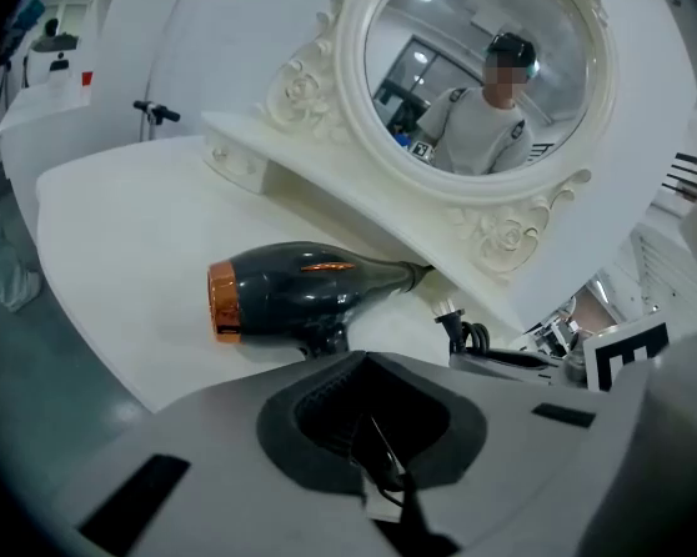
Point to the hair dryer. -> [305, 291]
